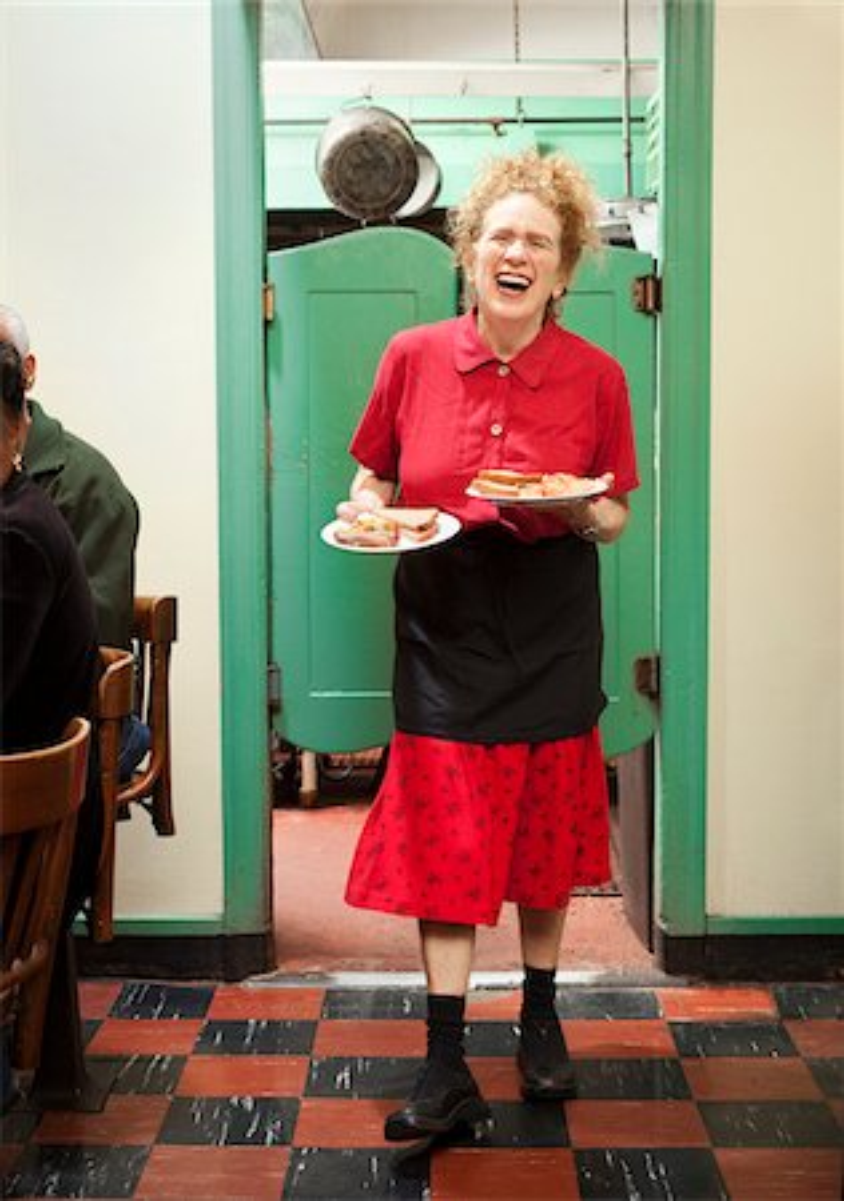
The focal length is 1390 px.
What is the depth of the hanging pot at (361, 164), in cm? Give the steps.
Endpoints: (367, 104), (367, 223)
Real size ≈ 30.3 cm
Size in pixels = 223 - 104 = 119 px
Depth = focal length × real size / size in pixels = 1390 × 30.3 / 119 = 353.9 cm
